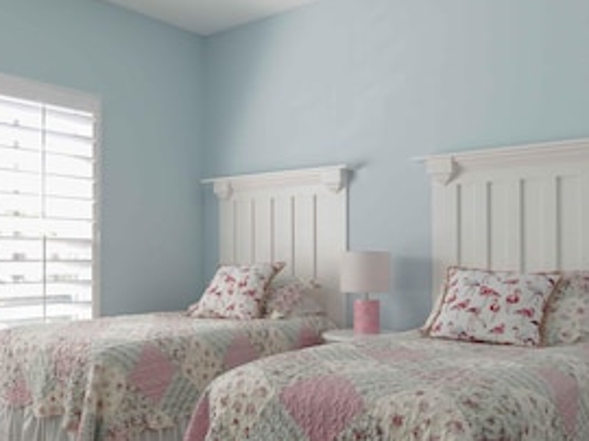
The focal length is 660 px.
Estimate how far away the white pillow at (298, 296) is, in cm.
408.2
